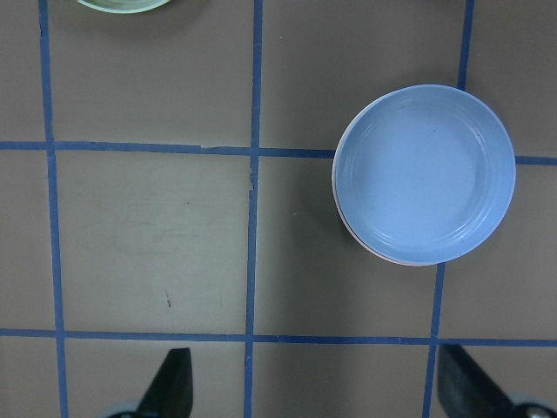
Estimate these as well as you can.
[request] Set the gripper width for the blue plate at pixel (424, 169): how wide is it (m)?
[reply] 0.213m.
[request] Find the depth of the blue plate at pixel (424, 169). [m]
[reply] 0.500m.
